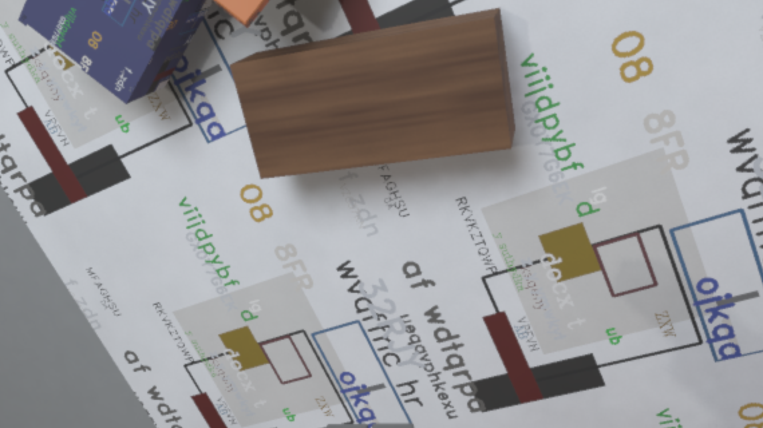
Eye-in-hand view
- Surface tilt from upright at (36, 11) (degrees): 90
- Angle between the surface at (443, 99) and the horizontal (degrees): 0
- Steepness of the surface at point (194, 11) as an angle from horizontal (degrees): 90
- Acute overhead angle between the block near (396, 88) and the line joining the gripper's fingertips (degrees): 11
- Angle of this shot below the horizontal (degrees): 64
